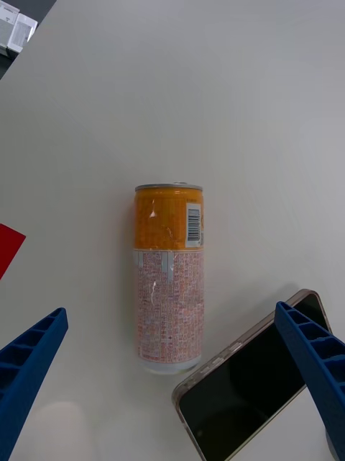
The object referred to as the can at (169, 229) is roughly 5 in long.
In reality, the can at (169, 229) is 2 in wide.
